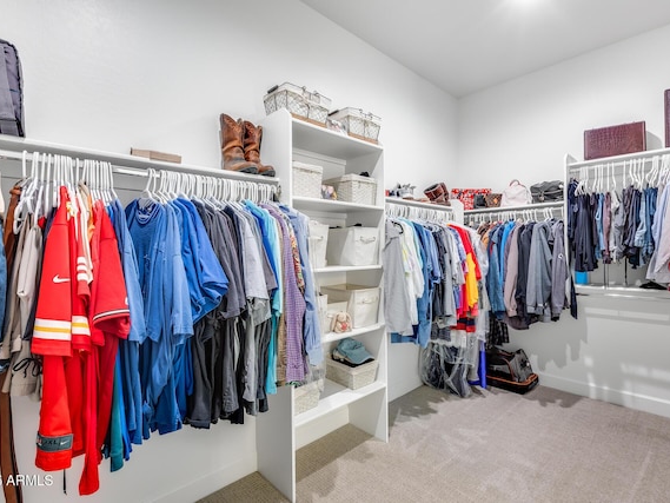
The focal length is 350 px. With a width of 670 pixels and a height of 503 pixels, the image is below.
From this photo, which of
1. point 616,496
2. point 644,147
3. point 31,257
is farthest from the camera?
point 644,147

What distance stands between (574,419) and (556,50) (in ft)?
9.96

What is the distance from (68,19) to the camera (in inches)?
61.9

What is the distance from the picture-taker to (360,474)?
2045 millimetres

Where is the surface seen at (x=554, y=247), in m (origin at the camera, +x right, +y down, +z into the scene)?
(1.76, -0.03, 2.77)

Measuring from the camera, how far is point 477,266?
2.73 metres

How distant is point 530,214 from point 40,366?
3.49 m

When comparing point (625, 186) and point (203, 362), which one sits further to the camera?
point (625, 186)

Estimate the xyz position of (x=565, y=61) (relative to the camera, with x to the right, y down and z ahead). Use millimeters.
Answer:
(2114, -1735, 3150)

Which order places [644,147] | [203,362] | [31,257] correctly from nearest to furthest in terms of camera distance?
[31,257] → [203,362] → [644,147]

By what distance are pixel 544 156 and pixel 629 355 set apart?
73.2 inches

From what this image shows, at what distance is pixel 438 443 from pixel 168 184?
2.26 metres

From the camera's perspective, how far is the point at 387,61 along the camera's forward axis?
121 inches

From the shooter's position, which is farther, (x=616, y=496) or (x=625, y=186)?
(x=625, y=186)

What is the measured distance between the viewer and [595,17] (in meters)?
2.52

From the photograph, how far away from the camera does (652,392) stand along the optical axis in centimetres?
267

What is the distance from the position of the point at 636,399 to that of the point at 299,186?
123 inches

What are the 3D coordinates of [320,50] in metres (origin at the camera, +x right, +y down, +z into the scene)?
(-0.10, -1.45, 2.54)

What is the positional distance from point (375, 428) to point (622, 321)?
87.0 inches

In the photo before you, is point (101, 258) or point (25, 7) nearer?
point (101, 258)

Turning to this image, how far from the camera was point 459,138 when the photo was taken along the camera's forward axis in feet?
12.9

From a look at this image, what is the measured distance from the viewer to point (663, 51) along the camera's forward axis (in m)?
2.64

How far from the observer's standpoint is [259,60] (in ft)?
7.22
